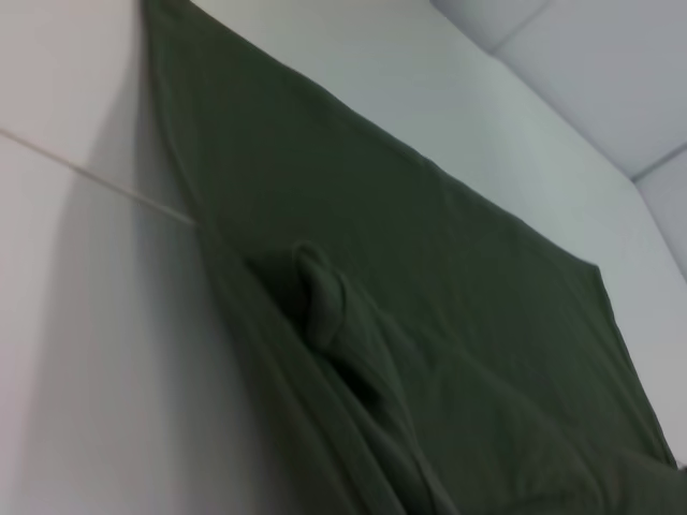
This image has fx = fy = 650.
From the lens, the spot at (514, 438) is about 413 millimetres away.
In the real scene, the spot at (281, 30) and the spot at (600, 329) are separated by 394 millimetres, point to point.
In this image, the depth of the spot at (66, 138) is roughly 289 millimetres.
